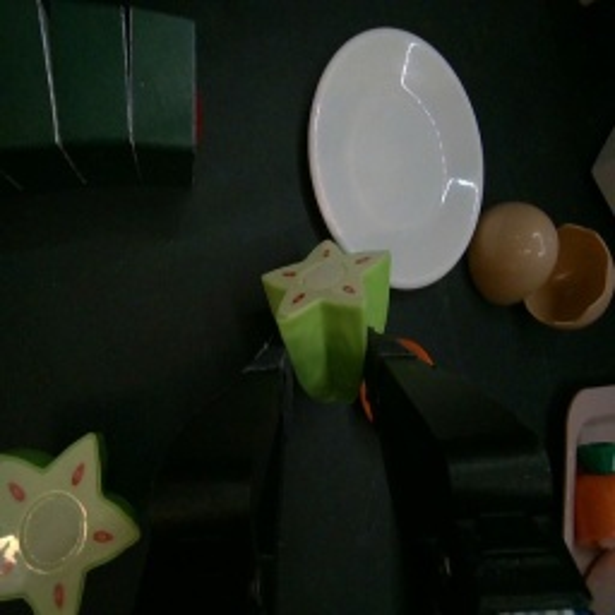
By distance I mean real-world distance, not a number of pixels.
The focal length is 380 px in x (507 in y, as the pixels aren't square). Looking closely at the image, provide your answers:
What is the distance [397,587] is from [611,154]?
0.238 m

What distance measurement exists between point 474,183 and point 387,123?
0.056m

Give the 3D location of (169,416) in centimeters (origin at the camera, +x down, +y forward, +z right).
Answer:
(3.5, 16.4, -6.0)

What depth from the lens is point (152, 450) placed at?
0.528ft

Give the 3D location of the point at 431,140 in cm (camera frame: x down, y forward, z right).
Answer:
(-7.0, 20.9, 6.9)

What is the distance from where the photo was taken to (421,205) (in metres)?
0.204

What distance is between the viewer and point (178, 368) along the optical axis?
16.7cm

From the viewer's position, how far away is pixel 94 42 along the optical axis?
5.08 inches

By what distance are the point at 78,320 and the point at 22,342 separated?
0.021 m

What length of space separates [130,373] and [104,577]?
0.206ft

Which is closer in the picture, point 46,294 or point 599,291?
point 46,294

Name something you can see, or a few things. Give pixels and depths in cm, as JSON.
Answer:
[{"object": "egg", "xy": [508, 248], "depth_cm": 19.8}, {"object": "white plate", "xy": [397, 150], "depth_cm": 20.3}]

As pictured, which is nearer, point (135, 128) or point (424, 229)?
point (135, 128)

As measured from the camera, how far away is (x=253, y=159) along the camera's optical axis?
0.603 feet

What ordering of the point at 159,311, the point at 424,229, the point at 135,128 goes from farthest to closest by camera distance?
1. the point at 424,229
2. the point at 159,311
3. the point at 135,128

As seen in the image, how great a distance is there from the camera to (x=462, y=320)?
0.212 meters

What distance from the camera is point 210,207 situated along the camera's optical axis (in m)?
0.176

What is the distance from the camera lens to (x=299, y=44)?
0.196m
